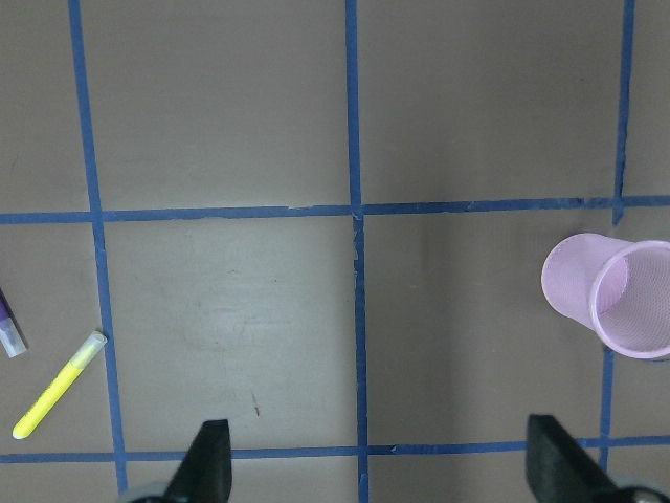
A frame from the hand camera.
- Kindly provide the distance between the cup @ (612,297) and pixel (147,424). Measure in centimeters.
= 46
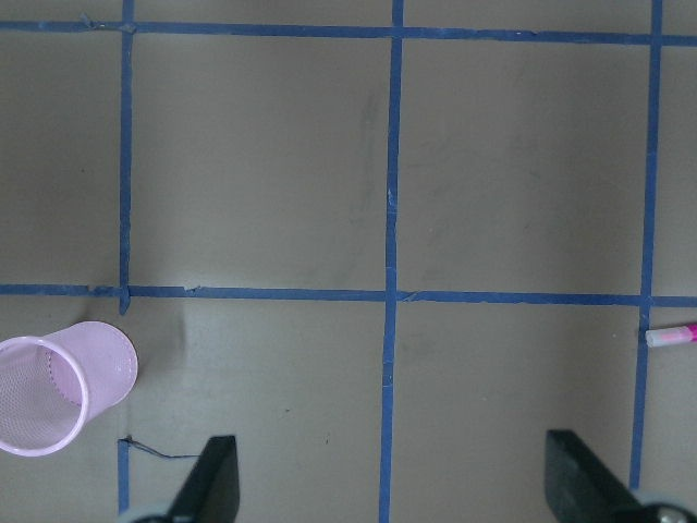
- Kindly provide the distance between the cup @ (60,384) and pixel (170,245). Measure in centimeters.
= 16
